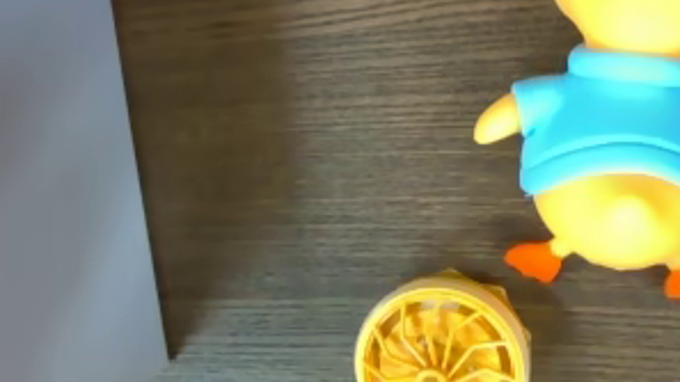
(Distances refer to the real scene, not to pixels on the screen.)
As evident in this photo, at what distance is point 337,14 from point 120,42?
0.074 meters

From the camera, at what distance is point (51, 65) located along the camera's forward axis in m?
0.220

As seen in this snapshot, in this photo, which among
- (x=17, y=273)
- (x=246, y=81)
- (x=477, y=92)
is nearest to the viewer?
(x=17, y=273)

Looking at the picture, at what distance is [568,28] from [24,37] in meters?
0.148

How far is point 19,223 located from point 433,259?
116mm

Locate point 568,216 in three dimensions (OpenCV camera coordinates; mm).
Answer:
(56, 6, 176)

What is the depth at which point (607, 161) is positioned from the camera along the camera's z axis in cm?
16.5

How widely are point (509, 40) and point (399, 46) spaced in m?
0.033

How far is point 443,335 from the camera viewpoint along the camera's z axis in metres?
0.210

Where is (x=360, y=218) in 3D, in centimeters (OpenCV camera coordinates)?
(0.7, 0.9, 23.7)

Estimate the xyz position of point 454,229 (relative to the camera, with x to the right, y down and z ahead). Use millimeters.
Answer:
(36, 12, 228)

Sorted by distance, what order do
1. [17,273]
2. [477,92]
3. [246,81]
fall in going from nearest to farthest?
[17,273] < [477,92] < [246,81]

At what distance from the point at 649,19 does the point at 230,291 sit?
157 millimetres

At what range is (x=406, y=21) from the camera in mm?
224

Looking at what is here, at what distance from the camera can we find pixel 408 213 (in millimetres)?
232

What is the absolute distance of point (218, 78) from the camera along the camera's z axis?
0.805 feet

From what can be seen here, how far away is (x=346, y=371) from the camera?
24.5cm

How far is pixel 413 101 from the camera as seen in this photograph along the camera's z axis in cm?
22.7

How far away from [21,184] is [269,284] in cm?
8.1

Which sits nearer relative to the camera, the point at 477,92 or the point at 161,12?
the point at 477,92

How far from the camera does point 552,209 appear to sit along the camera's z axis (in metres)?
0.180

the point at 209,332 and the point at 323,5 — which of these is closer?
the point at 323,5

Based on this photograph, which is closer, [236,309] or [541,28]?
[541,28]
